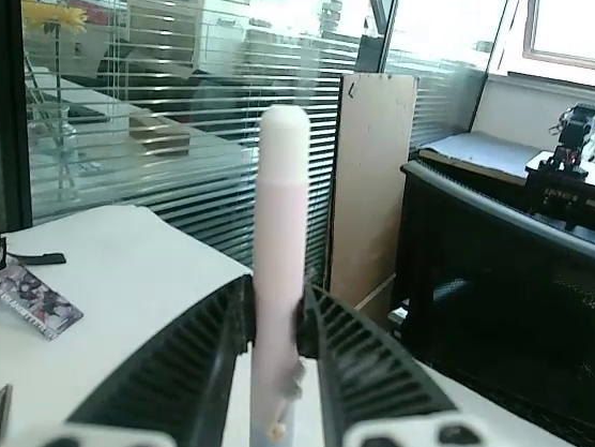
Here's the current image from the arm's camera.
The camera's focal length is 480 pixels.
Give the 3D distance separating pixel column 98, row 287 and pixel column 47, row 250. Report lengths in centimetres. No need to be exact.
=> 12 centimetres
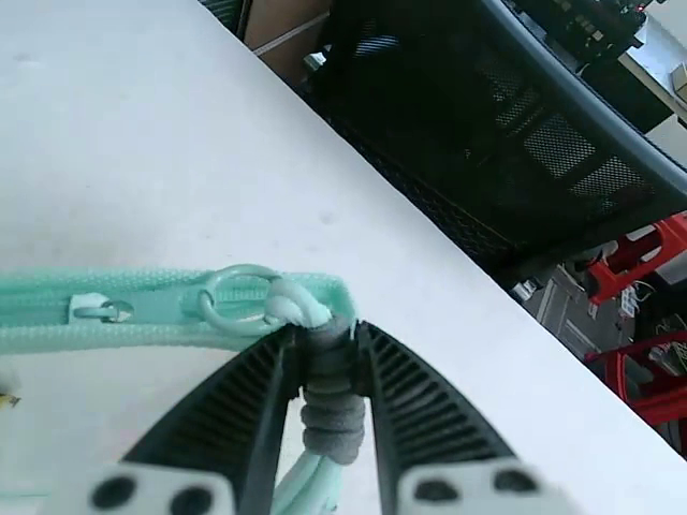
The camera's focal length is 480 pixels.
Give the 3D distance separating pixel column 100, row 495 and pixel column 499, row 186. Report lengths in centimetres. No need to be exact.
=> 60 centimetres
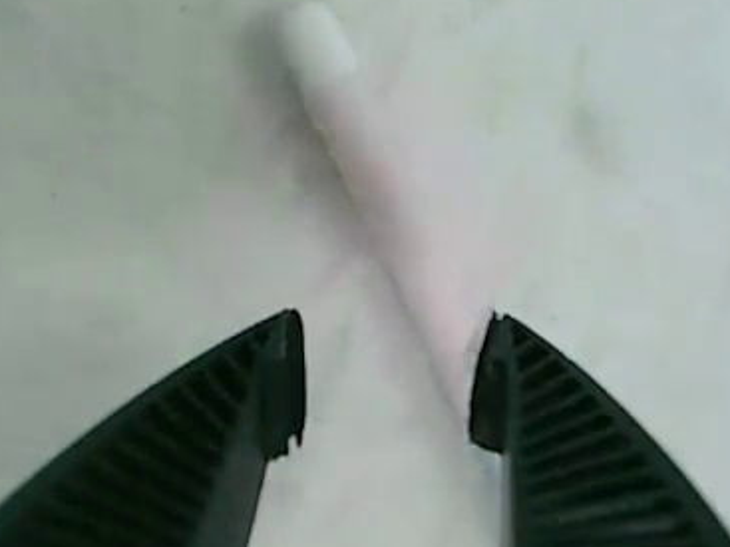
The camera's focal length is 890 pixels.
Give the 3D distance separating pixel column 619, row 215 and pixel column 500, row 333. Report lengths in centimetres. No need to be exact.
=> 5 centimetres
